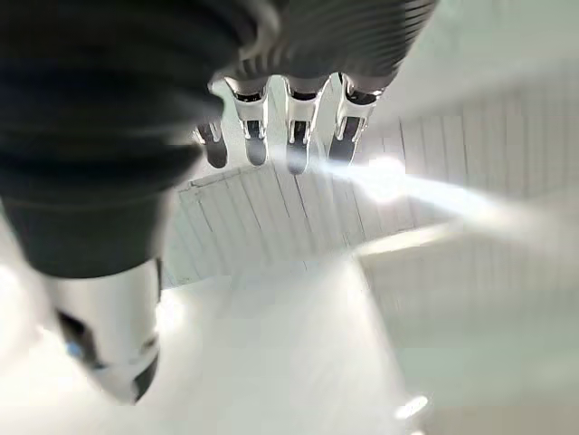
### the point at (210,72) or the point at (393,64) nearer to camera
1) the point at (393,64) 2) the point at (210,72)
2) the point at (210,72)

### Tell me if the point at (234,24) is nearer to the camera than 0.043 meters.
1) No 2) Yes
1) No

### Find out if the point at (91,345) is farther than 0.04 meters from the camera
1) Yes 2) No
1) Yes

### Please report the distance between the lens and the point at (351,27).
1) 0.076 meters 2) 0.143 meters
1) 0.076 meters

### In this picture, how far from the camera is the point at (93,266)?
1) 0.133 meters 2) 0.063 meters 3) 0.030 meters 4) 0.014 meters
2) 0.063 meters

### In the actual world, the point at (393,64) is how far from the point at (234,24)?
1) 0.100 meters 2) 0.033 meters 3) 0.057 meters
3) 0.057 meters

